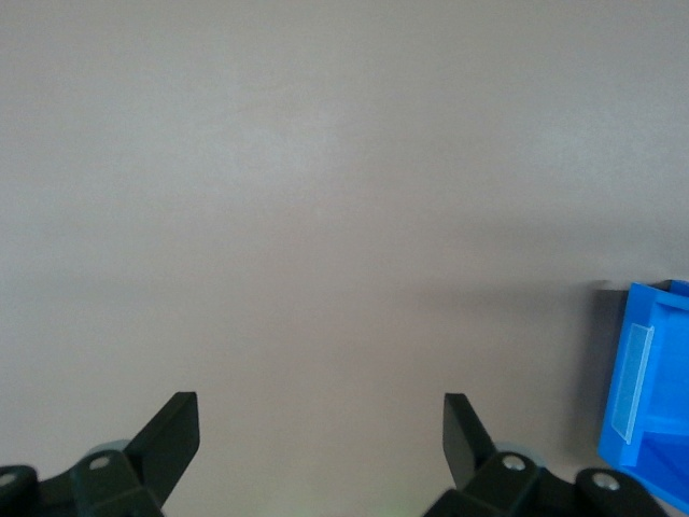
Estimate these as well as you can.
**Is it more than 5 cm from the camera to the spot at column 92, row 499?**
yes

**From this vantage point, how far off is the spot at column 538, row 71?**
The distance between the lens and the spot at column 538, row 71 is 51.8 cm.

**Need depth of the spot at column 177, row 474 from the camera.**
From the viewpoint of this photo, the spot at column 177, row 474 is 13.1 cm away.

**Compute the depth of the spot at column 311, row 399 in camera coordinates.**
The z-distance from the camera to the spot at column 311, row 399 is 63.2 cm.

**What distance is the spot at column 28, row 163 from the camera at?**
The picture puts the spot at column 28, row 163 at a depth of 61.0 cm.

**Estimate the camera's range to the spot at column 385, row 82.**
Judging by eye, the spot at column 385, row 82 is 53.9 cm from the camera.

